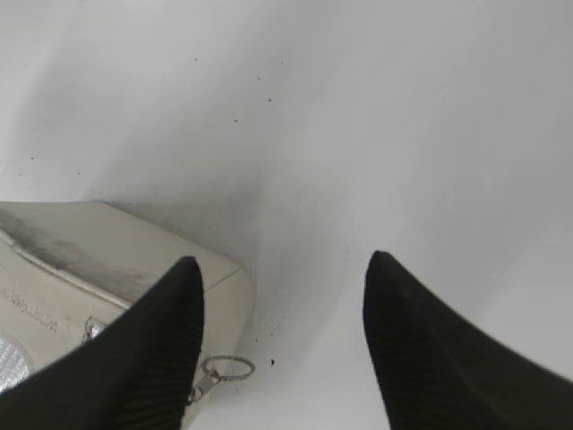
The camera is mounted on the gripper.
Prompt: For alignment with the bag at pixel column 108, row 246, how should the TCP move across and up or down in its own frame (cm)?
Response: 10.7 to the left, then 6.8 down

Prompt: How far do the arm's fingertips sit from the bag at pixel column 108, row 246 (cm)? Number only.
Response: 18.9

